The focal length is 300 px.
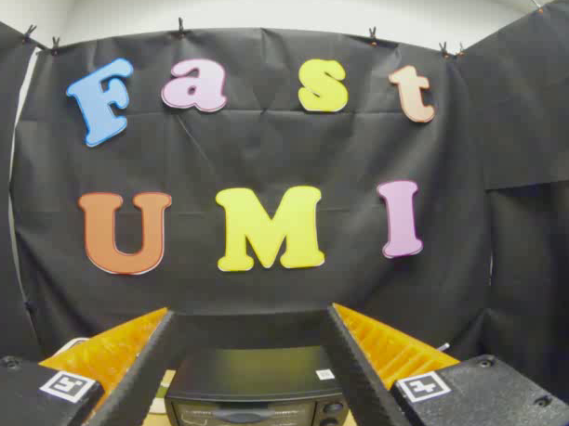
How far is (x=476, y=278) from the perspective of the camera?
3.342 ft

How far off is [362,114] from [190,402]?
1118 mm

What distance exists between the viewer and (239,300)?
0.901m

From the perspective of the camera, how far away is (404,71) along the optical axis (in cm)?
108.4

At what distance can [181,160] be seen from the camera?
2.914ft

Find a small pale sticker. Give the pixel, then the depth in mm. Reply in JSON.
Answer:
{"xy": [325, 374], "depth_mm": 535}

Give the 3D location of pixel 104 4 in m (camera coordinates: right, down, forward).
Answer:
(-0.928, -1.274, 0.970)

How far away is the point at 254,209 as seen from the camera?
3.074 feet

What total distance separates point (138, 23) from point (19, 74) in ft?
2.071

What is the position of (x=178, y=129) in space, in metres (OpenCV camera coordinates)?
(-0.341, -0.309, 0.889)

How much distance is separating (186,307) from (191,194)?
1.350ft

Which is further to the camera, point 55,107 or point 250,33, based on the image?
point 250,33

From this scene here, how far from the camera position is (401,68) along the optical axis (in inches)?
42.85

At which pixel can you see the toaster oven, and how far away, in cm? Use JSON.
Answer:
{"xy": [258, 406], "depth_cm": 41.6}

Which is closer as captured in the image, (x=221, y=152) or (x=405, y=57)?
(x=221, y=152)

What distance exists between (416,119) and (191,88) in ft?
2.854

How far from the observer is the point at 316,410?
1.334ft

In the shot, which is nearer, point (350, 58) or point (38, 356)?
point (38, 356)

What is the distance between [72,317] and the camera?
0.745 meters
